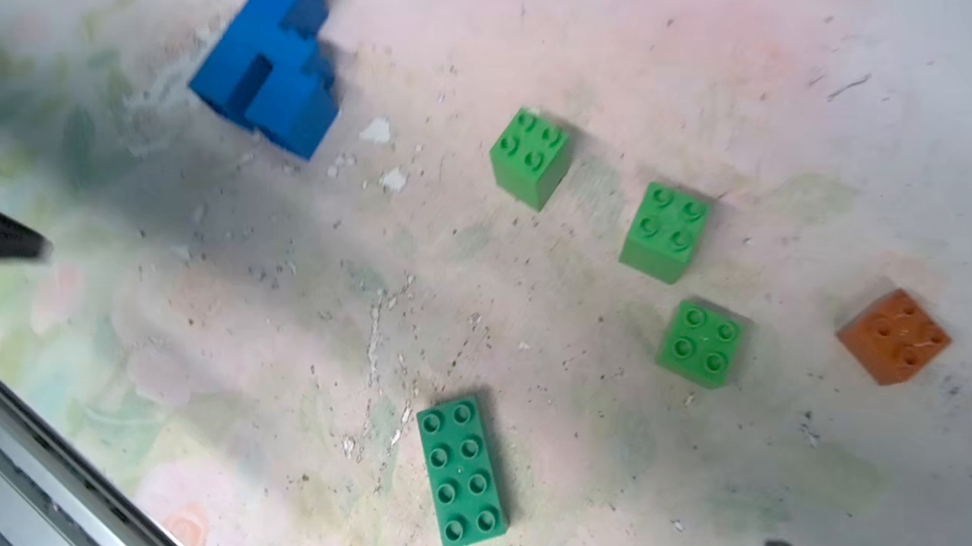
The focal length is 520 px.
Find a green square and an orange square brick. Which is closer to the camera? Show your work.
Green square: pixel (531, 151), depth: about 27.9 cm
Orange square brick: pixel (891, 338), depth: about 25.0 cm
Compare the depths: 25.0 < 27.9
Closer: orange square brick
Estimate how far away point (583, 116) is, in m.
0.32
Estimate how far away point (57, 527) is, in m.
0.30
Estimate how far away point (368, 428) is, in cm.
29.0
